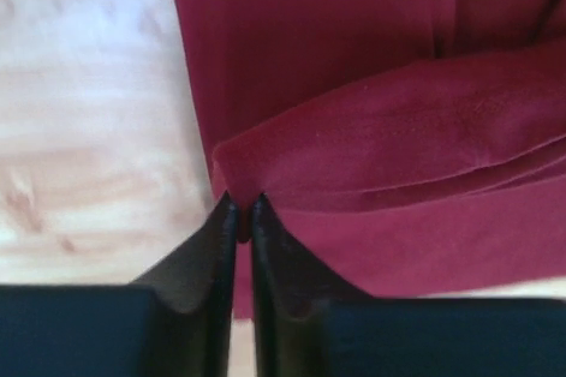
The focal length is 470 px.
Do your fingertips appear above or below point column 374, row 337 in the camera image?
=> In the camera image, the fingertips are above point column 374, row 337.
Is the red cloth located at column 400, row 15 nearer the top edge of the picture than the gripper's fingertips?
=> Yes.
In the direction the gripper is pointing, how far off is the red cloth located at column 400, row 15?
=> Only counting the approach direction, the red cloth located at column 400, row 15 is forward of the fingertip plane by 8 centimeters.
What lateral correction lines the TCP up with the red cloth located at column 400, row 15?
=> The lateral offset of the red cloth located at column 400, row 15 from the gripper fingertips is 6 centimeters right.
